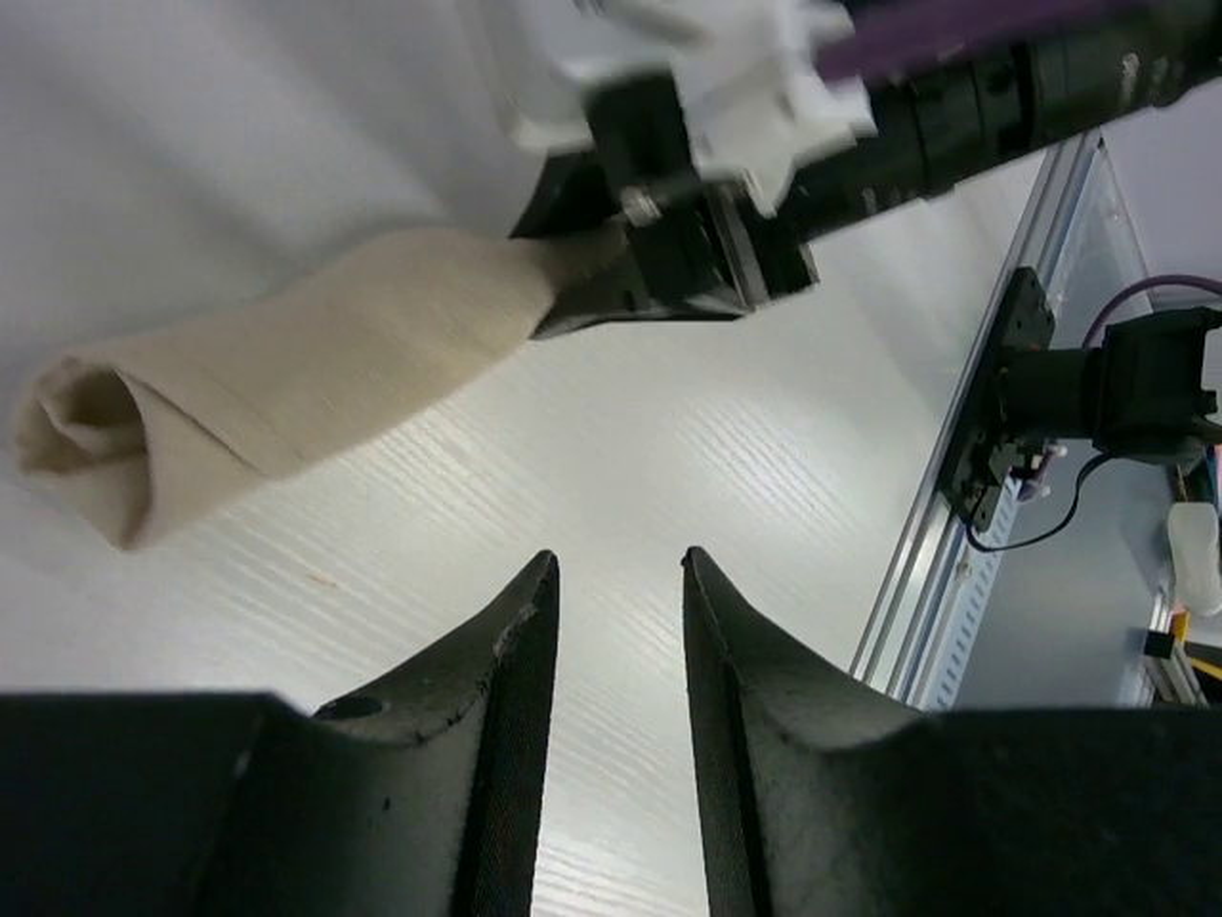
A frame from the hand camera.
Question: What gripper opening do I need for the cloth at (149,428)? Roughly is fine.
Answer: 5 centimeters

Question: wondering how long the cloth at (149,428) is
Roughly is fine.
Answer: 16 centimeters

